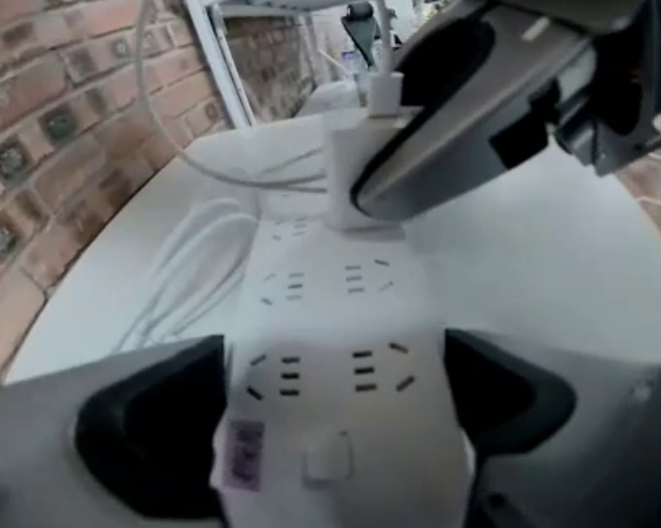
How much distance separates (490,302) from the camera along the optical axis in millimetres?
127

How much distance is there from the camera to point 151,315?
161 millimetres

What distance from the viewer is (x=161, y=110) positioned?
0.314m

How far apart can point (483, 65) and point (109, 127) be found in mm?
427

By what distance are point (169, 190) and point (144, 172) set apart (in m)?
0.094

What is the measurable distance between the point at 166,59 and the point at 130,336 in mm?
467

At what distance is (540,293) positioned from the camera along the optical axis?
12.2cm

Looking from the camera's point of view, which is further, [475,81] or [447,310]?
[447,310]

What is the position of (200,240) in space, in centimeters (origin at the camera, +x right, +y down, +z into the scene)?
(-11.6, -1.8, 19.9)

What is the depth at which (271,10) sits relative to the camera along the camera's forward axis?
49.2 cm

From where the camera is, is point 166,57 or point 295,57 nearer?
point 166,57

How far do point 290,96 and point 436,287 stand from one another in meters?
0.980

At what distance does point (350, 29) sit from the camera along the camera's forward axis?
3.816ft

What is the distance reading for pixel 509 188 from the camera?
0.574 ft

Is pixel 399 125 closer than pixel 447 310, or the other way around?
pixel 399 125

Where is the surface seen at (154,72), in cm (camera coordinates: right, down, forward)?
(-30.7, -31.5, 27.6)

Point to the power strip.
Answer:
[342,323]

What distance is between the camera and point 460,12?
64 mm
